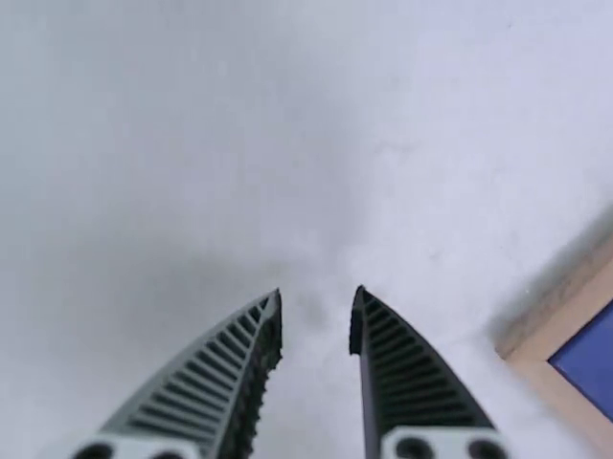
> In this picture, how far from the camera is point 117,233?
0.161m, roughly.
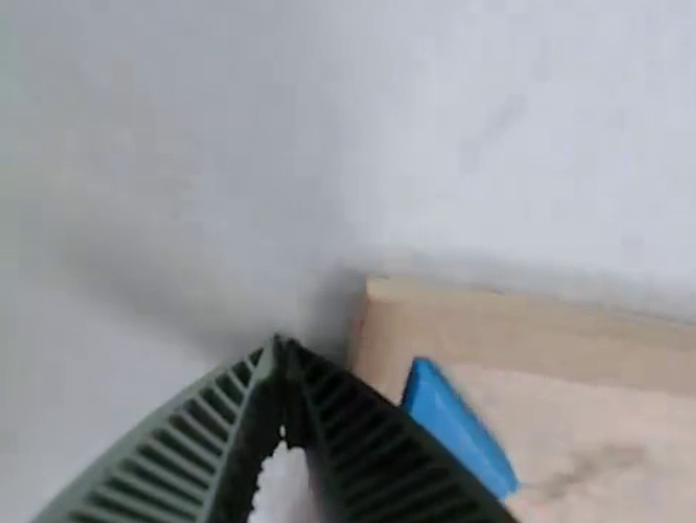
> In this picture, how far from the camera is point 608,520?
0.131m, roughly.
